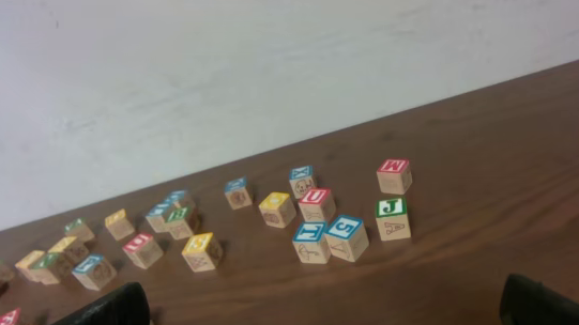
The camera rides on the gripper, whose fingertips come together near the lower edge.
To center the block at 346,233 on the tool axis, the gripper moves 26 mm right and 108 mm down.
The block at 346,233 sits 237 mm from the gripper's fingertips.
